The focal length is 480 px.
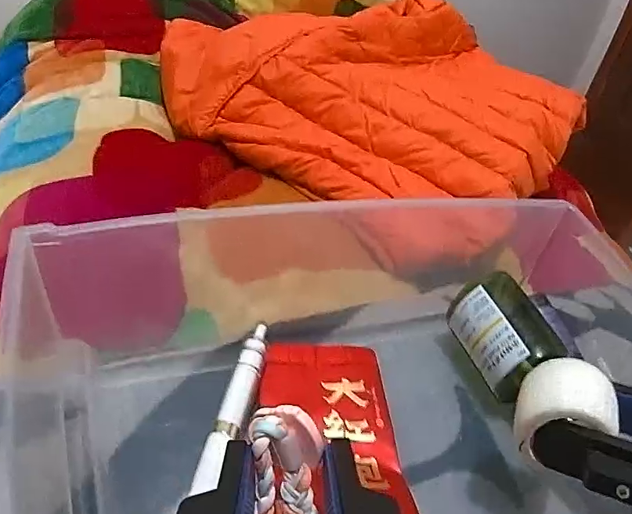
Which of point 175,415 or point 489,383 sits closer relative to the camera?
point 175,415

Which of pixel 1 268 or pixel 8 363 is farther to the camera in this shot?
pixel 1 268

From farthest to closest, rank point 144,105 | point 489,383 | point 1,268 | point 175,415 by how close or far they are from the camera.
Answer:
point 144,105, point 1,268, point 489,383, point 175,415

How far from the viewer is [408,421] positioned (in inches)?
7.87

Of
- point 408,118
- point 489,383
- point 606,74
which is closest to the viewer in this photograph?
point 489,383

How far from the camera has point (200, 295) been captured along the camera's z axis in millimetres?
187

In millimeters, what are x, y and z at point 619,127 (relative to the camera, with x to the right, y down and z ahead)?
(1432, -671, 1907)

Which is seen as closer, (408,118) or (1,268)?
(1,268)

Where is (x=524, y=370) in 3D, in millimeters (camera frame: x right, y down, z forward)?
(90, 46, 189)

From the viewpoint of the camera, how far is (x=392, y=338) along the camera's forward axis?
0.770 ft

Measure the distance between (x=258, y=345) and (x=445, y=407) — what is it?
0.298 feet

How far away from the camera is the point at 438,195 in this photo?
0.444 m

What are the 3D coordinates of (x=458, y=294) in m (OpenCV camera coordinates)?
(0.069, 0.017, 0.225)

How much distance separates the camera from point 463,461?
189 mm

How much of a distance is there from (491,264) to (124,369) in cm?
18.5

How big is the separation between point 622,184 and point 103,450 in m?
2.349

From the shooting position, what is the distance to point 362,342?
23.0cm

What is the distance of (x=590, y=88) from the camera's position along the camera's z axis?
207.4cm

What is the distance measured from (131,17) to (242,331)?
0.580 m

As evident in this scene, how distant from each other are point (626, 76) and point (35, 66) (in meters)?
2.316

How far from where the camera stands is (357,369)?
21.0 centimetres

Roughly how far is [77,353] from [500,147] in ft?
1.409

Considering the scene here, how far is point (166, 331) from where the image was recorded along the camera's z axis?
0.193 metres
